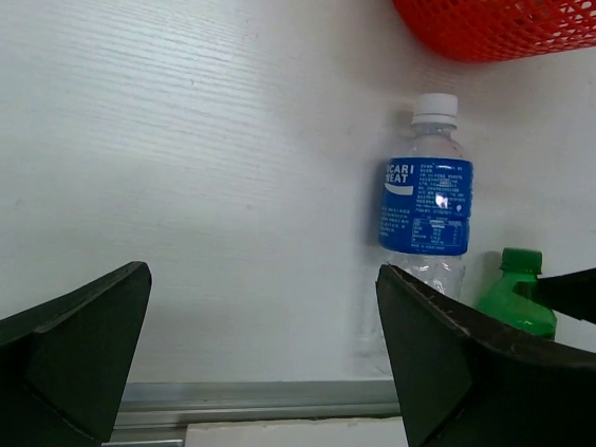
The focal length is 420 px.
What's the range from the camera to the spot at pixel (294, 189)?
12.1 in
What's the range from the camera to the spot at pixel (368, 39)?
12.4 in
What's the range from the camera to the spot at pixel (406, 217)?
11.5 in
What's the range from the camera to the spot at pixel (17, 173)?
9.5 in
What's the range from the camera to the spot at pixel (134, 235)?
10.6 in
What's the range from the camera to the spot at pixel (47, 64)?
9.5 in
